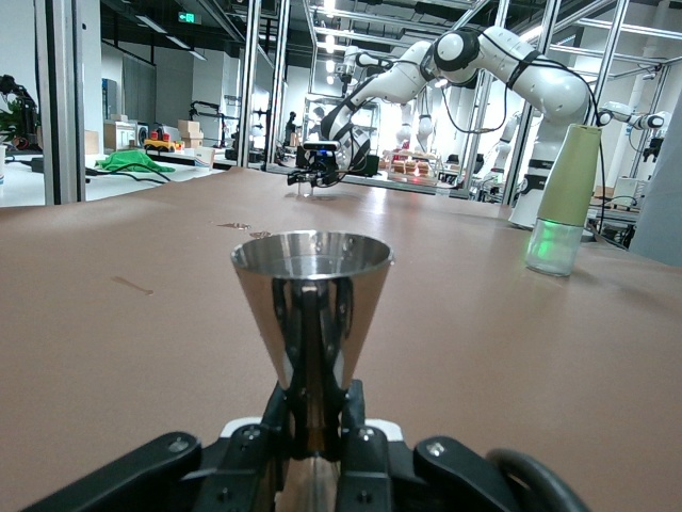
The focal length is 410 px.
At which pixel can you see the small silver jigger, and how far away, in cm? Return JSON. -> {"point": [310, 288], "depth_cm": 10.4}
